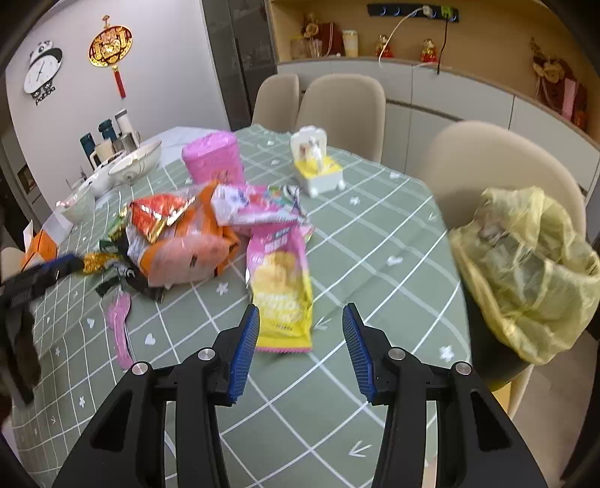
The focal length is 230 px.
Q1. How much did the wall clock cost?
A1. Can't tell from the photo

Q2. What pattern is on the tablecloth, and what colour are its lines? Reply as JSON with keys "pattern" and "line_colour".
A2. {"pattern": "crisscrossing grid with small motifs", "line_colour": "white"}

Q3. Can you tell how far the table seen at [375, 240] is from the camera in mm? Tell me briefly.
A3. Maybe 245 mm.

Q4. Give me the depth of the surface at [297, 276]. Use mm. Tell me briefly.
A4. Around 206 mm.

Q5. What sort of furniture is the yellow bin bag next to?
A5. A beige chair

